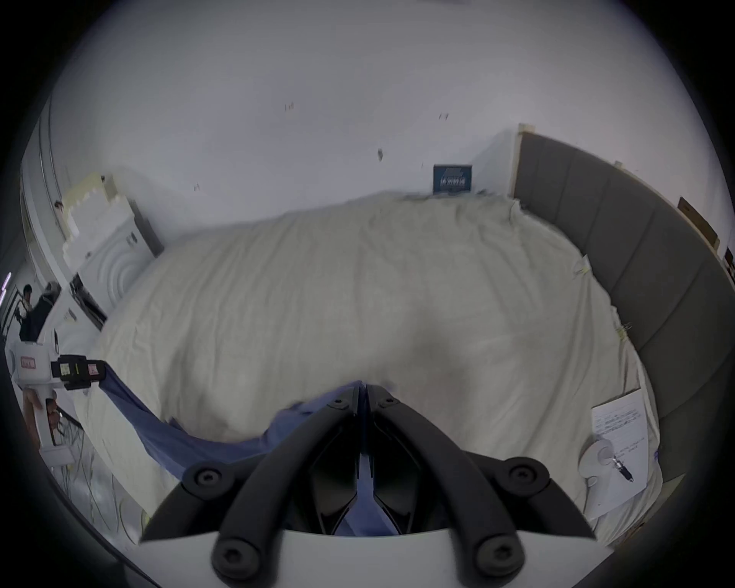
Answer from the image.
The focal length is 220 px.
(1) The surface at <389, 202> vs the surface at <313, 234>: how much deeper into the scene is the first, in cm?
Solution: 10.7
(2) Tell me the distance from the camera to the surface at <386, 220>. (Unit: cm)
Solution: 68.4
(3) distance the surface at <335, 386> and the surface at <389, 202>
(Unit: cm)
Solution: 70.0
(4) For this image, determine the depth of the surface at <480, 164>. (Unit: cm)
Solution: 76.2
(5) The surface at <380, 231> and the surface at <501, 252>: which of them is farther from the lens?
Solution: surface at <380, 231>
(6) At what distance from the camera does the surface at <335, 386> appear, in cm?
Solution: 32.7
